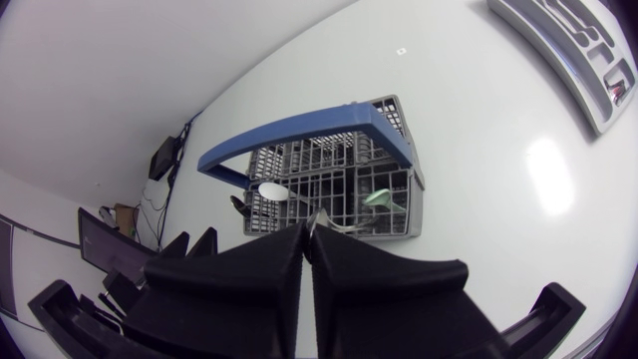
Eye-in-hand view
Q1. What's the camera depth reading for pixel (x=311, y=66)? Roughly is fine.
A1. The depth is 50 cm.

Q2. If I'm looking through this camera, how far away is pixel (x=222, y=101)? Roughly is fine.
A2. It's roughly 72 cm from the lens.

Q3. What distance is pixel (x=210, y=50) from the camera at? Roughly is fine.
A3. Estimated at 58 cm.

Q4. Along the viewing direction, how far away is pixel (x=438, y=231)? Roughly is fine.
A4. Its depth is about 26 cm.

Q5. From the camera, how far is pixel (x=413, y=55)? Roughly is fine.
A5. Estimated at 35 cm.

